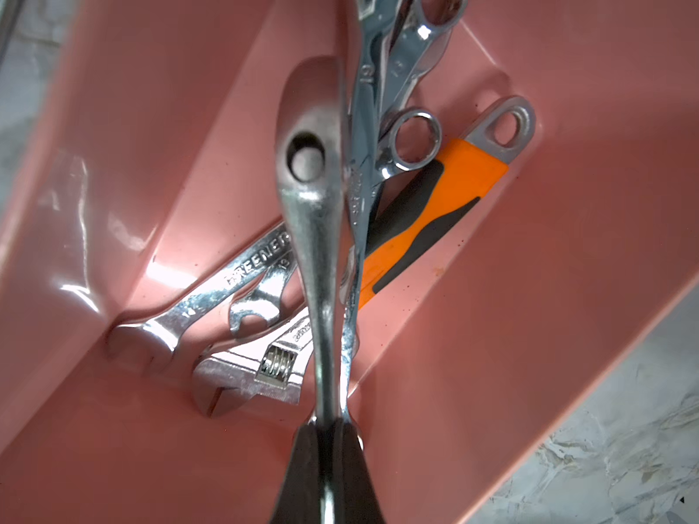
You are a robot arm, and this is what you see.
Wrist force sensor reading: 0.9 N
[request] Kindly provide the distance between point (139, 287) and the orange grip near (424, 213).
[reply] About 0.133 meters, straight-line.
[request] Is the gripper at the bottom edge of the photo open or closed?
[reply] Closed on a metal tool
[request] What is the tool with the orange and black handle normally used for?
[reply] It is normally used for gripping and turning nuts and bolts.
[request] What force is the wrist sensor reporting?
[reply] The wrist sensor is reporting 0.9 N.
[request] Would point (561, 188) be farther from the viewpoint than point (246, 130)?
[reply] Yes.
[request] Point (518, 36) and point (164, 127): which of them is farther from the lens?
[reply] Point (518, 36), I'd say.
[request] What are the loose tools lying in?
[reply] A pink plastic bin
